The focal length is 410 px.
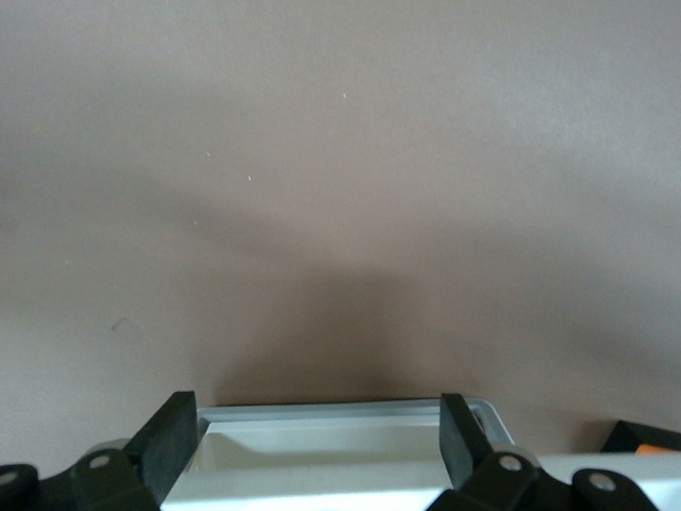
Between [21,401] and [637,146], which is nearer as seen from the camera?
[637,146]

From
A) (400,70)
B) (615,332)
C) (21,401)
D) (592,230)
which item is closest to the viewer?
(400,70)

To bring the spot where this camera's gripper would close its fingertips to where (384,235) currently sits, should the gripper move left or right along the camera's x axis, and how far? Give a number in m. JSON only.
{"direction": "right", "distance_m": 0.044}

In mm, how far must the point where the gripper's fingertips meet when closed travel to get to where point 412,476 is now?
85

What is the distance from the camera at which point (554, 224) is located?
0.335m

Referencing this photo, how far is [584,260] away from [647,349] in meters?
0.116

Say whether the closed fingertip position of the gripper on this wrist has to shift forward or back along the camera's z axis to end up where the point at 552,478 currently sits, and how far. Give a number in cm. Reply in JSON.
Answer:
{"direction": "back", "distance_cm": 5.6}

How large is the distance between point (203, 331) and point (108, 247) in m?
0.107

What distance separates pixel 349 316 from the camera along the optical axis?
366mm

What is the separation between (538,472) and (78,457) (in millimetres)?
480

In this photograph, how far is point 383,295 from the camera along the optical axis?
14.11 inches

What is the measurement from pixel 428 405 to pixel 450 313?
3.71 inches

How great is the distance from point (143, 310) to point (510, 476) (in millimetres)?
344

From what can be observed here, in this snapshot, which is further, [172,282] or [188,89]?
[172,282]

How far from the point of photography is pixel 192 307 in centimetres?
36.4

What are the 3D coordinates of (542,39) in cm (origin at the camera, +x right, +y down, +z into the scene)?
(14.0, -15.6, 28.9)

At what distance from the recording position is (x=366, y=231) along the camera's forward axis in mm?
339

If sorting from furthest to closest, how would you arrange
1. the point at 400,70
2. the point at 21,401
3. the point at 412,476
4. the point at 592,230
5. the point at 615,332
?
the point at 21,401 > the point at 615,332 > the point at 592,230 > the point at 400,70 > the point at 412,476

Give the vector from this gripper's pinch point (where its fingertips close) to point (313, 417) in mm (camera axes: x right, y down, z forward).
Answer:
(-18, 85, 220)

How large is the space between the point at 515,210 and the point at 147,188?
296mm

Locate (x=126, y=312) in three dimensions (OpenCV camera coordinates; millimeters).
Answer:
(-194, 47, 366)

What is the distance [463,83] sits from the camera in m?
0.299

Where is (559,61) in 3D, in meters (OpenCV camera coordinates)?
(0.154, -0.143, 0.293)

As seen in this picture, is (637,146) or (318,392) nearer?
(637,146)

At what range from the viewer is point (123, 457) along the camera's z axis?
10.6 cm

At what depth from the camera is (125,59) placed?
0.967 feet

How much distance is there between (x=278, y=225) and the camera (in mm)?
337
